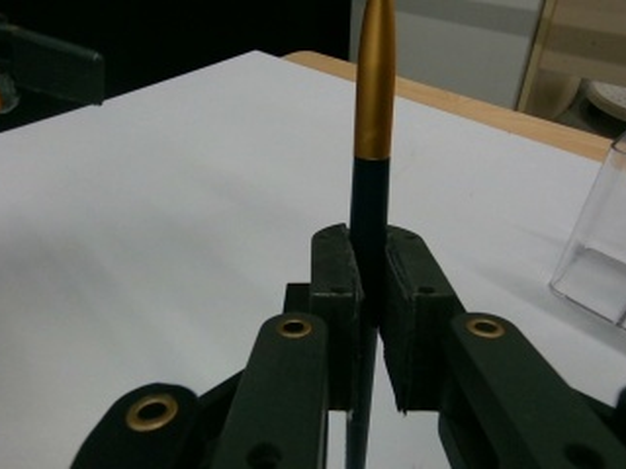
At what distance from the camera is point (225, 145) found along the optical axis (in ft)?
1.382

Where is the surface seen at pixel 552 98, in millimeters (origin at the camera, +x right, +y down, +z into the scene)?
(906, -514, 1572)

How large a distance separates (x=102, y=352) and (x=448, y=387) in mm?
225

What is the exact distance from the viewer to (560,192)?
0.336 metres

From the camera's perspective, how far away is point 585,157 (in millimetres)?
399

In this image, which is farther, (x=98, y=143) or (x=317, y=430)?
(x=98, y=143)

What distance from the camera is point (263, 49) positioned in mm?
1446

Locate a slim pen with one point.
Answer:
(372, 108)

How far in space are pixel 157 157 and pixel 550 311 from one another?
0.352 m

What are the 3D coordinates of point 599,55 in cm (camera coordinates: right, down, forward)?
(82.4, -51.5, 119.0)

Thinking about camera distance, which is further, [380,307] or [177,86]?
[177,86]

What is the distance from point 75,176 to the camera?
38.8cm

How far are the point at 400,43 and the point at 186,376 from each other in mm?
1626

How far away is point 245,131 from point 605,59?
1.238 metres

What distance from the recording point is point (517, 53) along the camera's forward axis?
1.329 metres

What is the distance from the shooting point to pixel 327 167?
382 mm

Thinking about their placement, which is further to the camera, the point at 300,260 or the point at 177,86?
the point at 177,86

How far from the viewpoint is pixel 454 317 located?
0.238 feet
